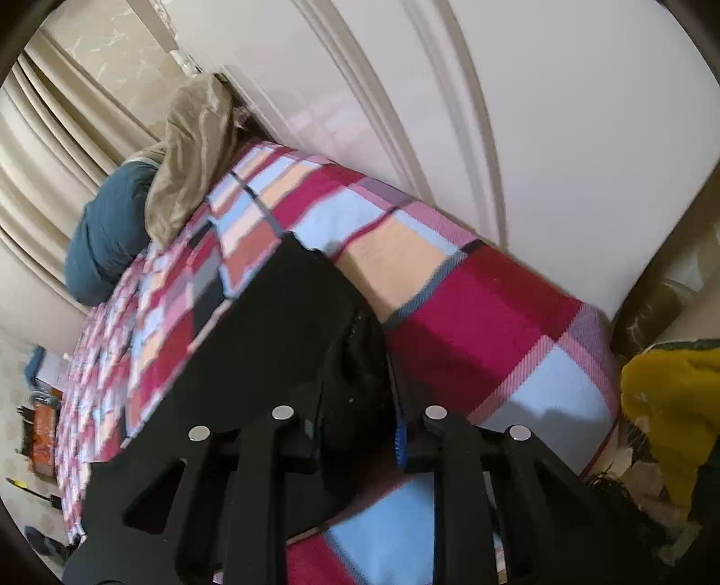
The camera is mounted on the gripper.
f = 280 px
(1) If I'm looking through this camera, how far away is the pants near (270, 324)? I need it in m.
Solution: around 0.174 meters
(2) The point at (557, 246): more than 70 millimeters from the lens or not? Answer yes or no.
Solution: yes
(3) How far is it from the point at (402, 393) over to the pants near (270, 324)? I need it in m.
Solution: around 0.112 meters
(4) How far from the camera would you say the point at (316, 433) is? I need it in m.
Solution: around 0.073 meters
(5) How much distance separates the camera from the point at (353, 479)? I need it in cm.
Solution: around 10.2 centimeters
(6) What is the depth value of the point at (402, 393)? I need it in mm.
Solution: around 89 millimeters
